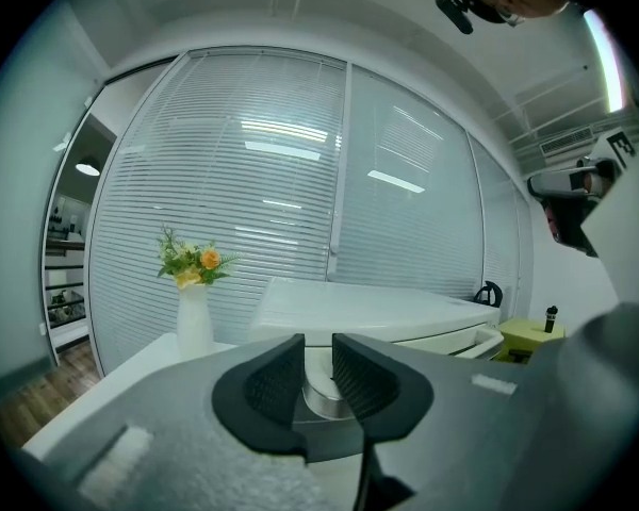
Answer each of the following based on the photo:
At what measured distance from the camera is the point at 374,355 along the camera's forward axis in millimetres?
73

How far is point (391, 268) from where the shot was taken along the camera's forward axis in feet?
2.06

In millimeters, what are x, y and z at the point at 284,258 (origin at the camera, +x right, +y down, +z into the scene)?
(-117, 9, 536)

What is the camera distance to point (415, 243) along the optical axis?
660 mm

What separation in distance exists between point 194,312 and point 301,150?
0.64 meters

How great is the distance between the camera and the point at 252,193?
51.7cm

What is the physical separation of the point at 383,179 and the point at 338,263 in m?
0.42

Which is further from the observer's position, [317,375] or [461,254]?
[461,254]

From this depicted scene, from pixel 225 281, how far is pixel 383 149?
0.86 meters

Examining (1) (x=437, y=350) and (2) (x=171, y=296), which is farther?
(2) (x=171, y=296)

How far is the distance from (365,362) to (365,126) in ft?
2.92

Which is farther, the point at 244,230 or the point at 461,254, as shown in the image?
the point at 461,254

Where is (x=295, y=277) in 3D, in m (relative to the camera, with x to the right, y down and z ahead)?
(-0.082, 0.075, 0.542)

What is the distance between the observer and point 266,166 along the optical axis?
1.742 feet

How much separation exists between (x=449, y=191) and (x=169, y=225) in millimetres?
1322

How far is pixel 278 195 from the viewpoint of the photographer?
1.765 ft

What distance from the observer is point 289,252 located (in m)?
0.54

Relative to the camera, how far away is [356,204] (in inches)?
23.61

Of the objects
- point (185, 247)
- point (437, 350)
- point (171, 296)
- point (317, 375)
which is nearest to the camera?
point (317, 375)

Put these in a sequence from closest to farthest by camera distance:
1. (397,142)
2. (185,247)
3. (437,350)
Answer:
(437,350), (185,247), (397,142)

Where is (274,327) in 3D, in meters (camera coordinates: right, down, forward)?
(-0.035, 0.057, 0.117)

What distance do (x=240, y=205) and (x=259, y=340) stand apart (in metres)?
0.51

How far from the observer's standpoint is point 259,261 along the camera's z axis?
1.688ft
